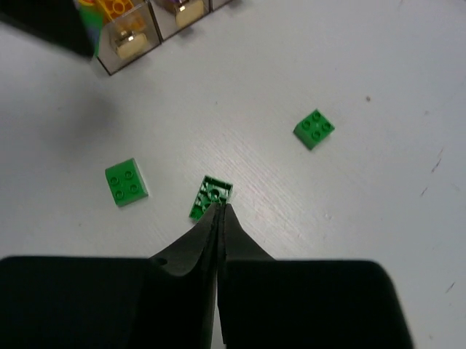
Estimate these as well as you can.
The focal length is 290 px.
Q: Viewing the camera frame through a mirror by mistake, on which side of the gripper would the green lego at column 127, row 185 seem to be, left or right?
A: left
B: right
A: B
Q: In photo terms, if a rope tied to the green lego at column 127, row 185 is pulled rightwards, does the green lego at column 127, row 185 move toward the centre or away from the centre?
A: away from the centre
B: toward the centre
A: B
